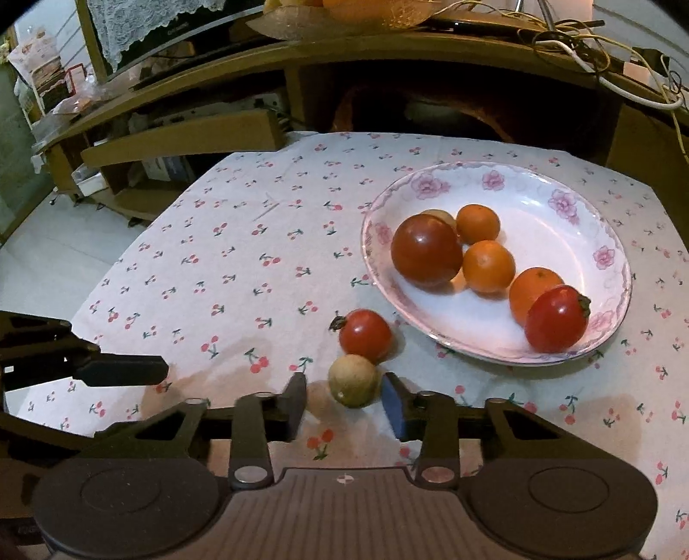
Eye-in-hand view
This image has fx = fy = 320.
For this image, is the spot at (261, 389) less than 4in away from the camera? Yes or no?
No
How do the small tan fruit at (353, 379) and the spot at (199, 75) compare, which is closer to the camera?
The small tan fruit at (353, 379)
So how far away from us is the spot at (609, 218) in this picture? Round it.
Around 8in
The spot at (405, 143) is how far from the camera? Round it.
Around 13in
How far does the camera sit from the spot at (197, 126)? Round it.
Around 15in
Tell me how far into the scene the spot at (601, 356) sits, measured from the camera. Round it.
Around 6in
